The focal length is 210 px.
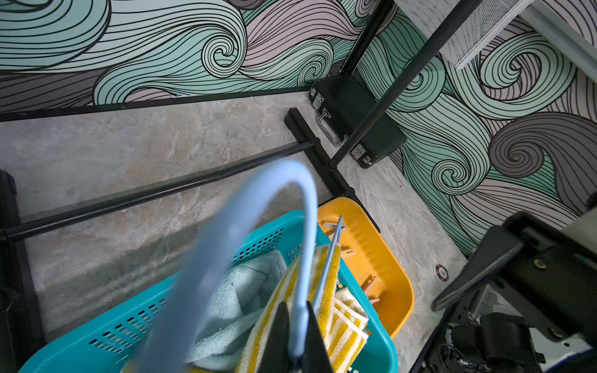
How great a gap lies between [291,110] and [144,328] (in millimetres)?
517

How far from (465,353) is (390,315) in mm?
185

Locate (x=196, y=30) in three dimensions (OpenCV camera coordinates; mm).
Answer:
(-204, -314, 437)

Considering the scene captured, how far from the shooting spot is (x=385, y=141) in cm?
63.6

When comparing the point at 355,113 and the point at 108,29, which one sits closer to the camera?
the point at 108,29

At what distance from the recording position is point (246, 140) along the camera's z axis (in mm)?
514

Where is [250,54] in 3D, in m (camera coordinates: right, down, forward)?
(-0.116, -0.331, 0.545)

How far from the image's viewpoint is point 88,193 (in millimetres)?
343

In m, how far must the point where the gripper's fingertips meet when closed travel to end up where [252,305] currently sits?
0.232

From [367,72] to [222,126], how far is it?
55.8 cm

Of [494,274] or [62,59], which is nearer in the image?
[494,274]

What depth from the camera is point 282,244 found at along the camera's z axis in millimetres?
387

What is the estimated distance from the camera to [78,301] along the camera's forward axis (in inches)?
11.08

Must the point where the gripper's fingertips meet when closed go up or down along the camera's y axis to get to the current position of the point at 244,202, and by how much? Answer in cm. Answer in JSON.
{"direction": "up", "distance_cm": 4.8}

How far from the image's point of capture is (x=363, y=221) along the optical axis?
1.545 ft

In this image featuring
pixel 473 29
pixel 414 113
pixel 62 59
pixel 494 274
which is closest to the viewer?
pixel 494 274

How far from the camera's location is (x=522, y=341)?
350 mm

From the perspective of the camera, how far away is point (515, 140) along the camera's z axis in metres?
0.526

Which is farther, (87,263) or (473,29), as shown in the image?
(473,29)

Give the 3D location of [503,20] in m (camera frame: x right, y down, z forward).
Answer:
(0.427, -0.326, 0.428)

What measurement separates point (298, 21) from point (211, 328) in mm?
647

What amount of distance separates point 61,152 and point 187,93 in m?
0.272

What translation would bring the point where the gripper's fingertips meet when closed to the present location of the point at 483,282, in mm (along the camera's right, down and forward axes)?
(151, 19, 72)

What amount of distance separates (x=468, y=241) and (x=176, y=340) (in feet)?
2.854

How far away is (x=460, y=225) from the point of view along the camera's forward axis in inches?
26.68

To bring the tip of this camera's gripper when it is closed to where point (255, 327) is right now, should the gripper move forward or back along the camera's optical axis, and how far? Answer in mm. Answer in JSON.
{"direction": "forward", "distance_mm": 124}

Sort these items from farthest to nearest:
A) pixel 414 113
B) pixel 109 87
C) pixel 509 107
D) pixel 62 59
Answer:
1. pixel 414 113
2. pixel 509 107
3. pixel 109 87
4. pixel 62 59
